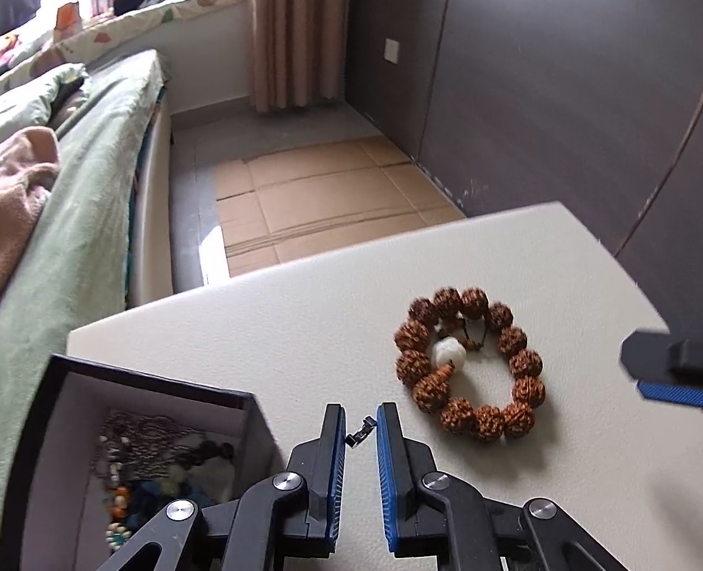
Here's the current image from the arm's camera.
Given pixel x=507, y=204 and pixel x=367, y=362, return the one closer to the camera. Pixel x=367, y=362 sits closer.
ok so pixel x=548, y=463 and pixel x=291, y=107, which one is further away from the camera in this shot Pixel x=291, y=107 is the more distant one.
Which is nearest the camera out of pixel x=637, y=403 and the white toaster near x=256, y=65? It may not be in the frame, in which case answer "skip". skip
